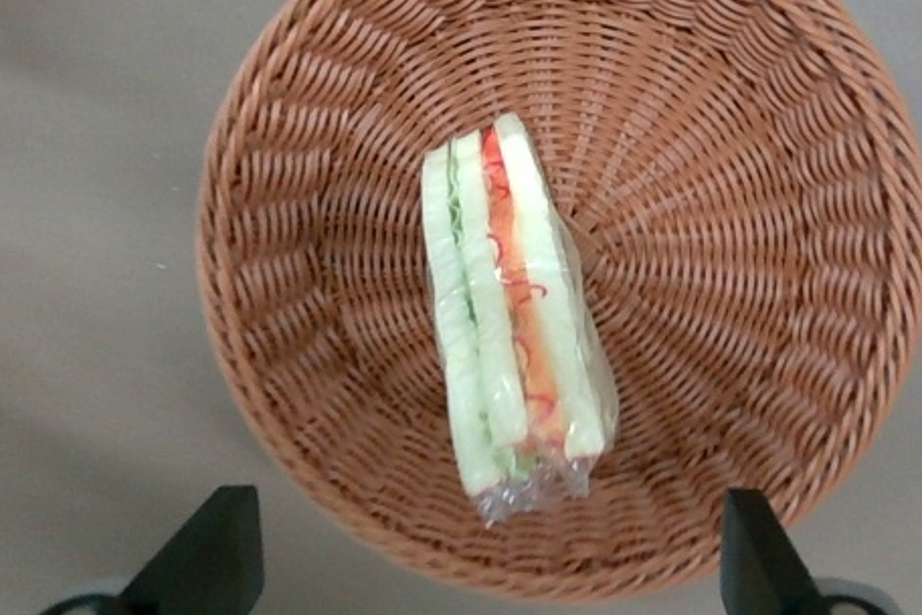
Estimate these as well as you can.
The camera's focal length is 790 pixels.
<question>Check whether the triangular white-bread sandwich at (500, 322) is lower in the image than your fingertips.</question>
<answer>no</answer>
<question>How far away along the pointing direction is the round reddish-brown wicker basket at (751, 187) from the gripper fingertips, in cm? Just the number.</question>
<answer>18.8</answer>
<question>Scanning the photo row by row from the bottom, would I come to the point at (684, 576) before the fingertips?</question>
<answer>yes</answer>
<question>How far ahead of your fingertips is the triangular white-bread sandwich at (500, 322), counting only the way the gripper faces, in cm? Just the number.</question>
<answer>11.0</answer>
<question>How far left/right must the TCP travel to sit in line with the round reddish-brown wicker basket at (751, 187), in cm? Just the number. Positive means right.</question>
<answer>+9.8</answer>
